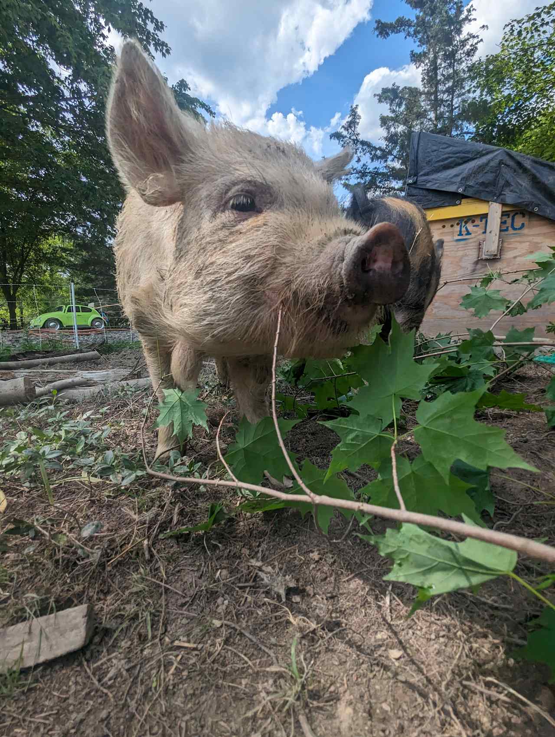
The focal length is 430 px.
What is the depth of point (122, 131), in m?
0.472
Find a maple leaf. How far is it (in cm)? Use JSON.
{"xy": [440, 561], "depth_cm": 25.7}
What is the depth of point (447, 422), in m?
0.326
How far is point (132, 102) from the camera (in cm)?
46.3
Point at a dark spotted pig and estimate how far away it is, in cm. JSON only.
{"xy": [417, 252], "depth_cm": 81.9}
